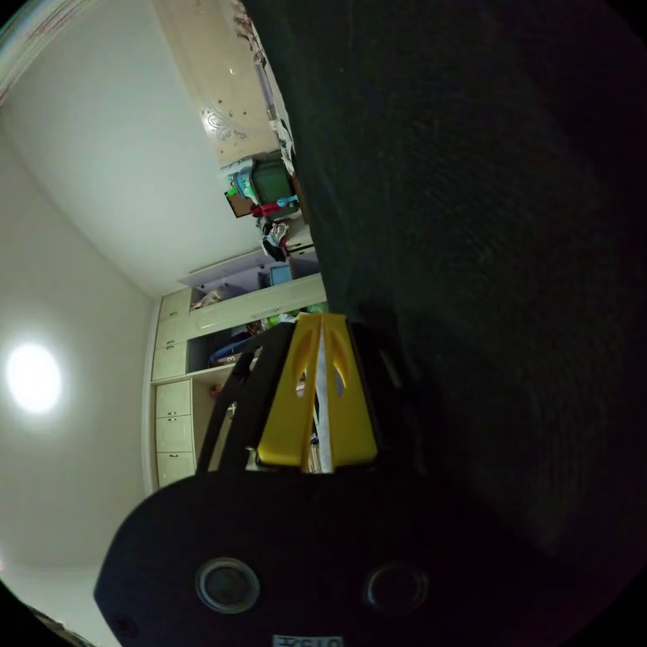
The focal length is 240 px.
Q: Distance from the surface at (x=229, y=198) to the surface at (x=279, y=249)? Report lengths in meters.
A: 0.81 m
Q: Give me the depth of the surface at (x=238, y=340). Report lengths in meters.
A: 2.97 m
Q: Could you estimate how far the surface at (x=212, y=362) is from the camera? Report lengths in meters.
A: 2.87 m
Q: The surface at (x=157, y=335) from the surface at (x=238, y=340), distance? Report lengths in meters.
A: 1.29 m
